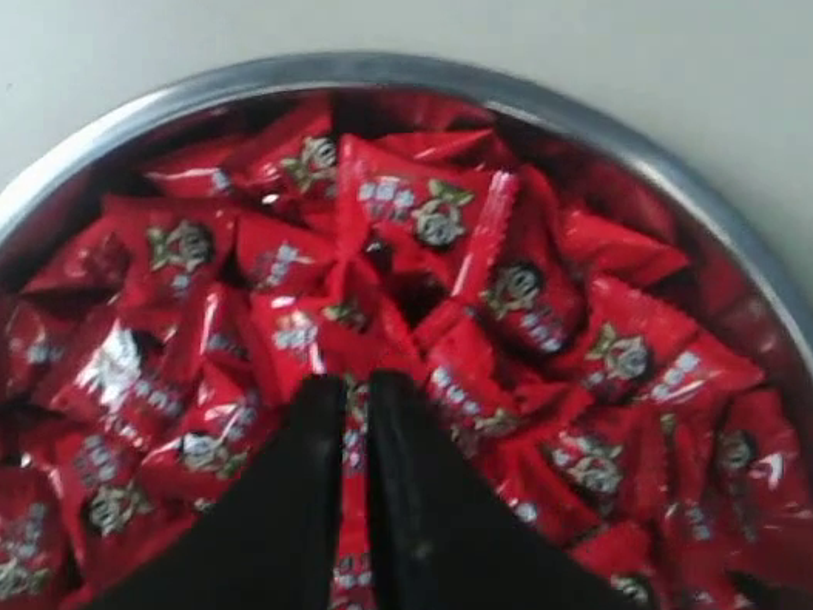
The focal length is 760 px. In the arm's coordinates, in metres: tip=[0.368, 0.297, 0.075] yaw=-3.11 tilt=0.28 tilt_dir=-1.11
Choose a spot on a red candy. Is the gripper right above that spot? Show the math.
Red candy: at (16, 584)
Spot straight below the gripper: (389, 325)
Error right in the picture: about -0.092 m
Error up in the picture: about -0.069 m
Picture right, in the arm's axes = (cos(yaw), sin(yaw)) = (cos(-3.11), sin(-3.11)) = (-1.000, -0.032)
Picture up, in the arm's axes = (-sin(yaw), cos(yaw)) = (0.032, -1.000)
Move = error right * picture right + error up * picture up = -0.092 * (-1.000, -0.032) + (-0.069) * (0.032, -1.000) = (0.090, 0.072) m
New position = tip + move = (0.368, 0.297) + (0.090, 0.072) = (0.458, 0.369) m
Distance to move = sqrt(0.090^2 + 0.072^2) = 0.115 m
Lined up (within 0.02 m)? 0.115 >= 0.02, so no
